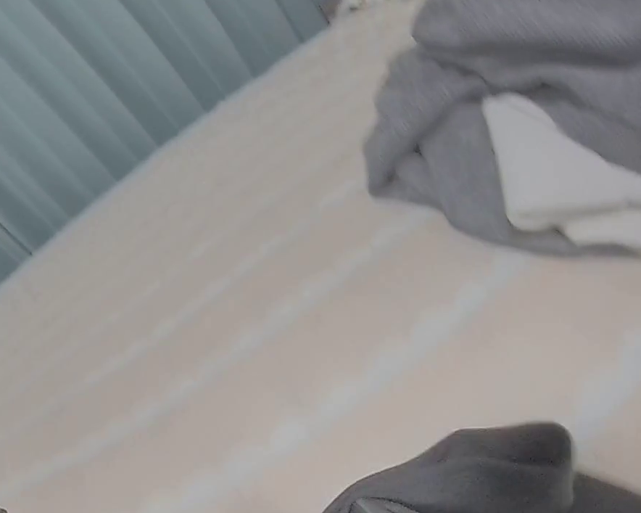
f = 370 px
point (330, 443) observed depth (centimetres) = 16.2
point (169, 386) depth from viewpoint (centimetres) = 22.8
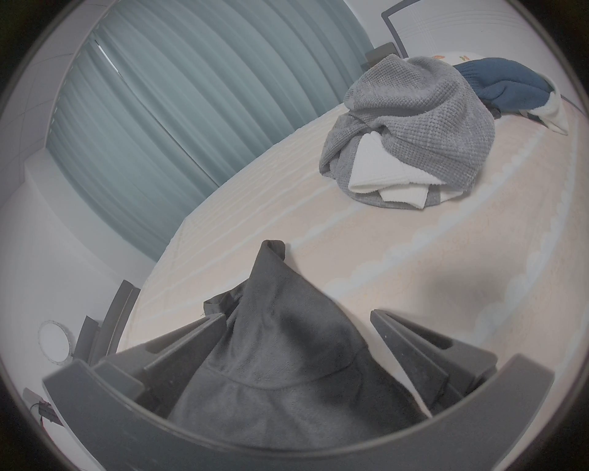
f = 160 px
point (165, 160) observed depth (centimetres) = 105.0
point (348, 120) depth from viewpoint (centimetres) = 20.1
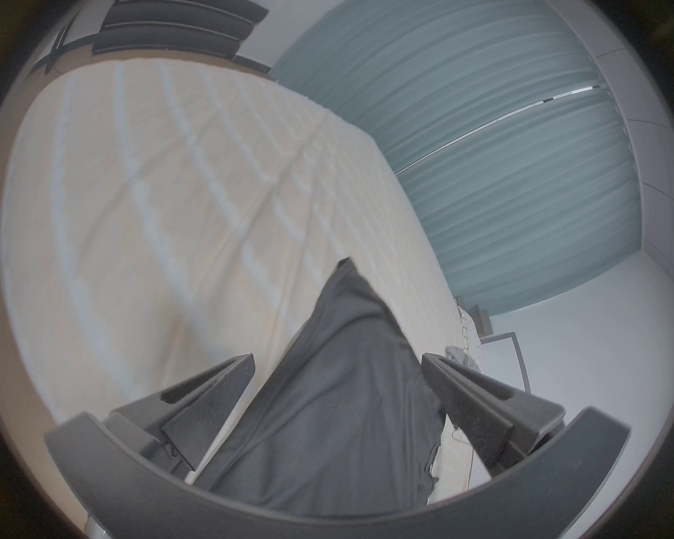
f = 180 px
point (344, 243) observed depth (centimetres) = 32.1
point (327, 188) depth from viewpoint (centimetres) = 34.3
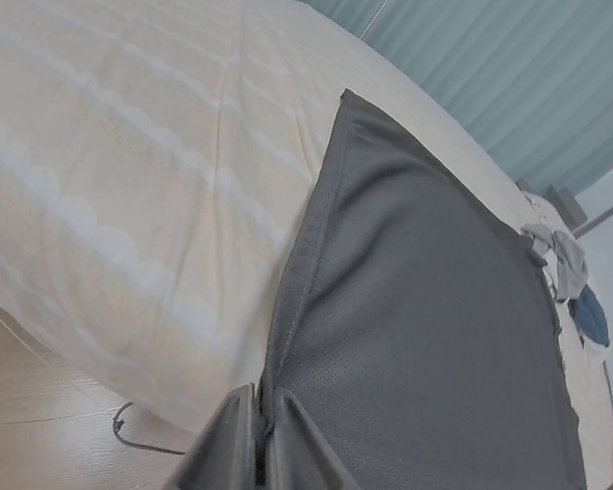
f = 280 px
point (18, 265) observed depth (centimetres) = 11.0
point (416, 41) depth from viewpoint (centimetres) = 125.7
